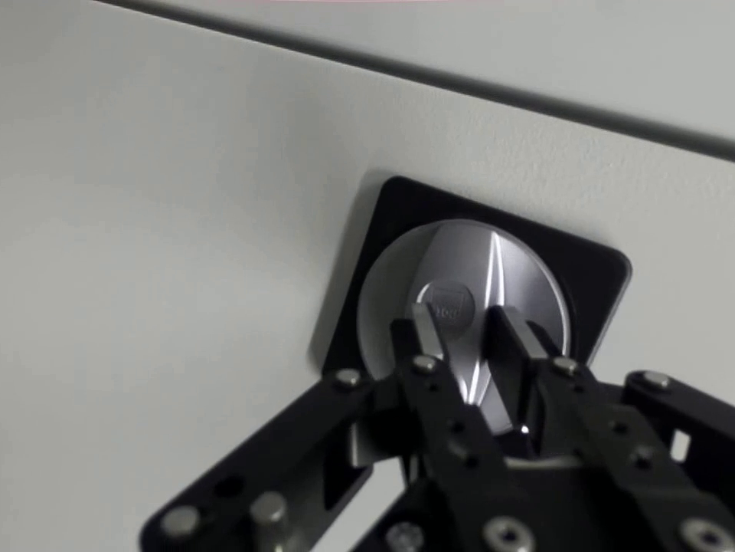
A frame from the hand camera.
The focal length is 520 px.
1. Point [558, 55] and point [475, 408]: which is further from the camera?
Point [558, 55]
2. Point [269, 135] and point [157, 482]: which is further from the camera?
Point [157, 482]
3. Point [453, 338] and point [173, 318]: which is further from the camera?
Point [173, 318]
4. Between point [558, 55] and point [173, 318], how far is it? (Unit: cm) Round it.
~20 cm
